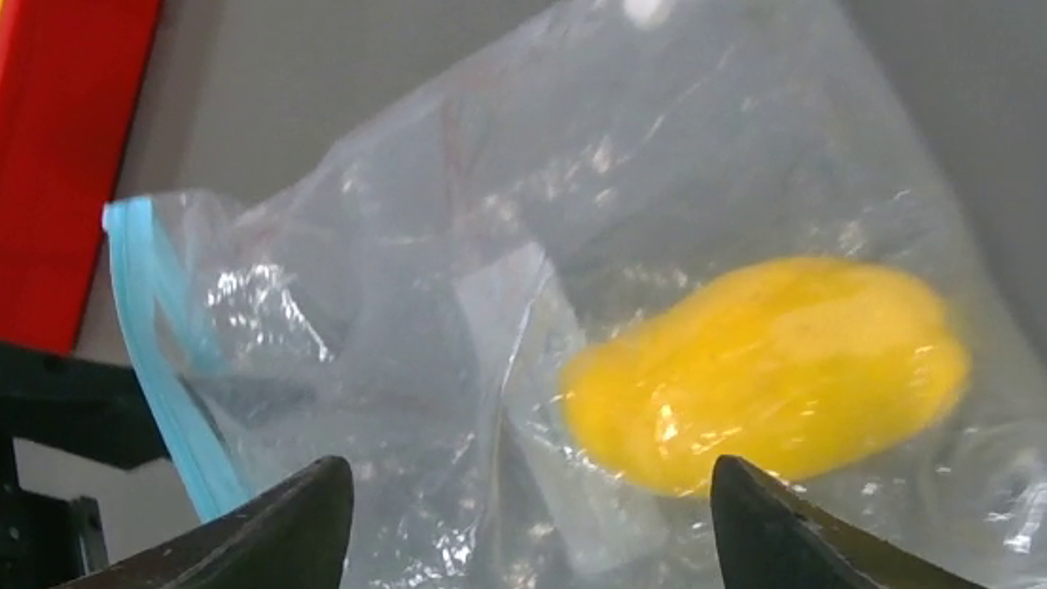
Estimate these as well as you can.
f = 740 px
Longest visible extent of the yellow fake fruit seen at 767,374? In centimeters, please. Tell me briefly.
12.0 cm or so.
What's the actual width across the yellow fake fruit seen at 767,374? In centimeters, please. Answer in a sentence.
It's about 7.0 cm across.
